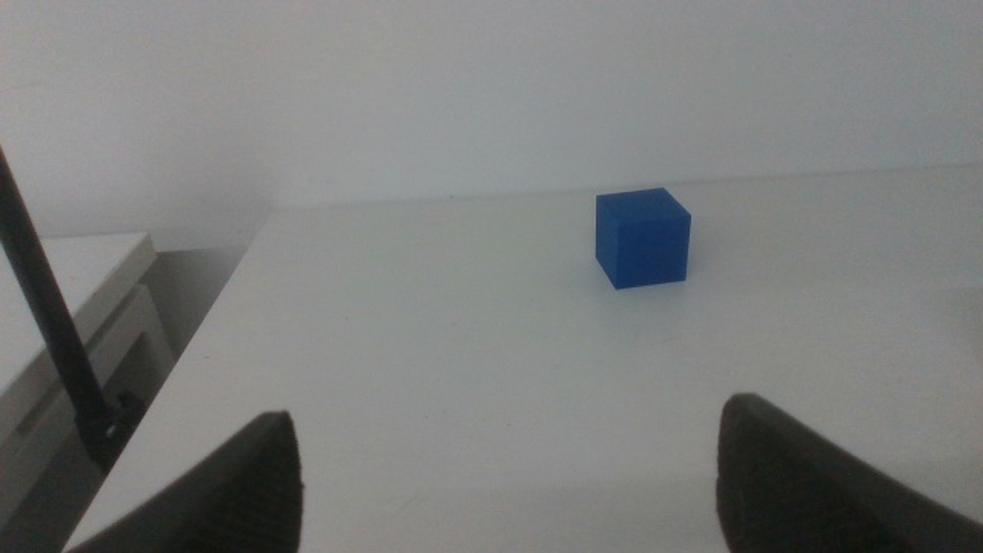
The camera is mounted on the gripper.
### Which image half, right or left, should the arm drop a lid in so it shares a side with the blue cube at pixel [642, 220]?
Right.

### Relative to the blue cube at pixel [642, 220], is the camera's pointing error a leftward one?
Yes.

